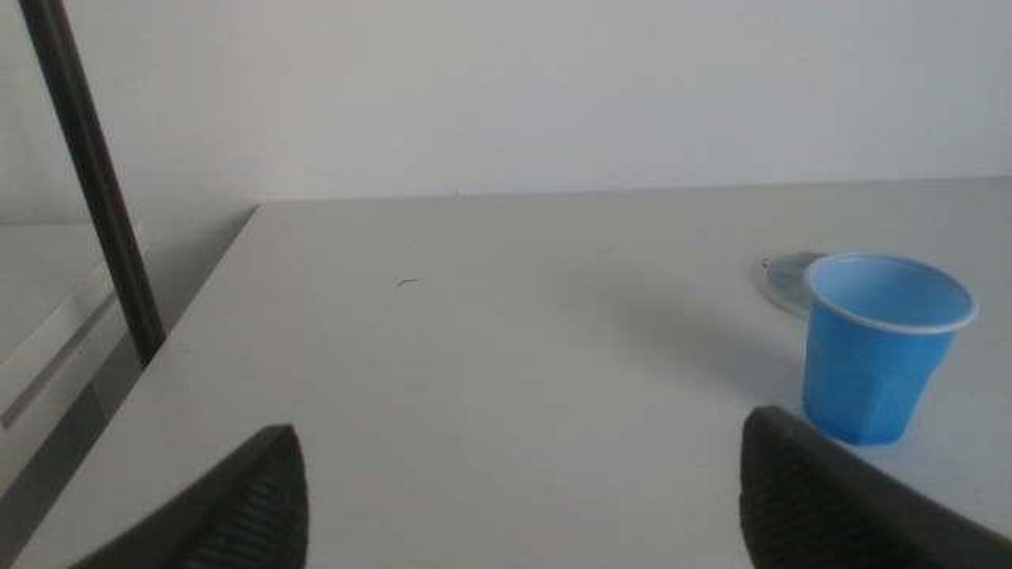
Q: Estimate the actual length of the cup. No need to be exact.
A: 0.09 m
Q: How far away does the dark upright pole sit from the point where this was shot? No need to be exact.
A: 0.40 m
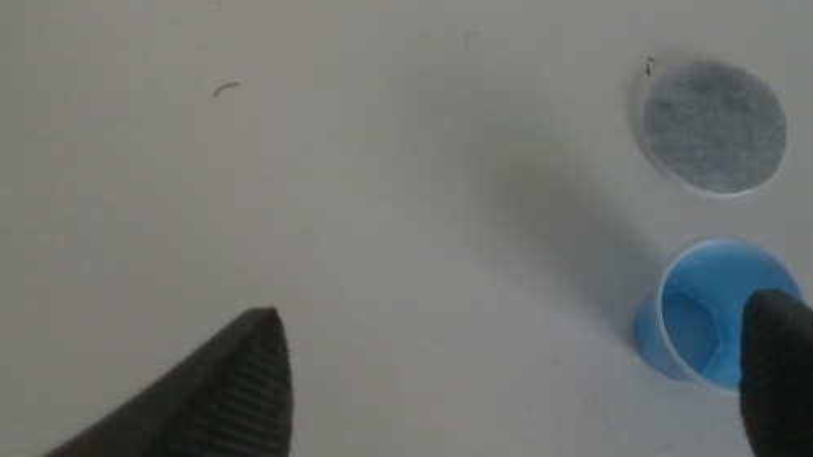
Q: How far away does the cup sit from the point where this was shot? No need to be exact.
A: 0.40 m
